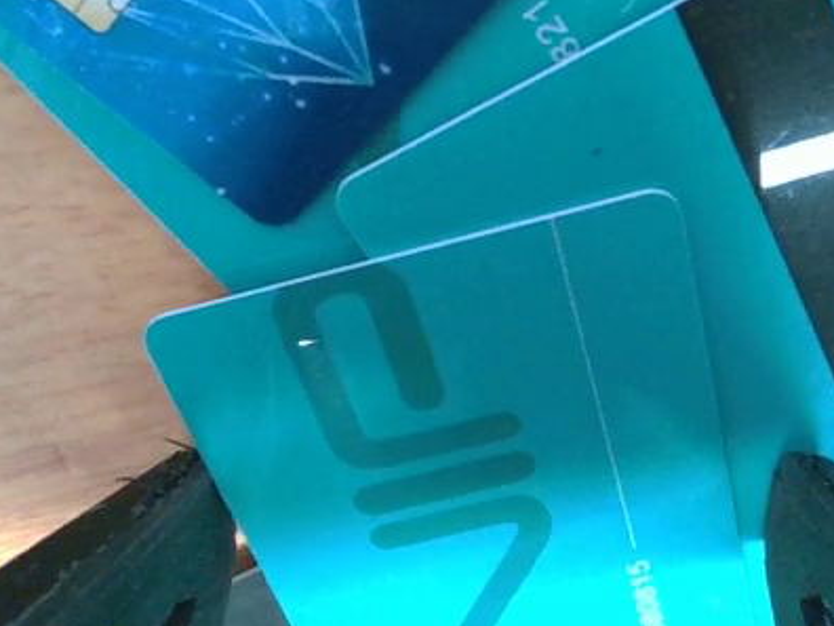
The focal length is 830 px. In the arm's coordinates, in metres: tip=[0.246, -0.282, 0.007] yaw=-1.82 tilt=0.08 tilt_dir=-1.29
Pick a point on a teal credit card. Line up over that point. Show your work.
Teal credit card: pixel (462, 437)
Where the gripper would land: (500, 501)
Gap right in the image ≈ -0.005 m
Gap up in the image ≈ 0.011 m
Image right, in the arm's axes = (cos(yaw), sin(yaw)) = (cos(-1.82), sin(-1.82)) = (-0.247, -0.969)
Image up, in the arm's axes = (-sin(yaw), cos(yaw)) = (0.969, -0.247)
Move = gap right × image right + gap up × image up = -0.005 × (-0.247, -0.969) + 0.011 × (0.969, -0.247) = (0.012, 0.002) m
New position = tip + move = (0.246, -0.282) + (0.012, 0.002) = (0.258, -0.280) m
Distance to move = √(0.012² + 0.002²) = 0.012 m
Lined up to begin with (within 0.02 m)? 0.012 < 0.02, so yes
